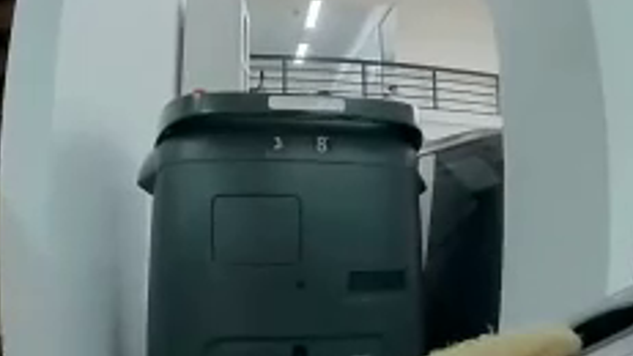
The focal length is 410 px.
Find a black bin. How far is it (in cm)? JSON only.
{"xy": [283, 269], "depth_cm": 72.6}
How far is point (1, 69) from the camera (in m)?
2.071
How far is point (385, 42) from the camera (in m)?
5.630
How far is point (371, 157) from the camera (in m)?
0.749
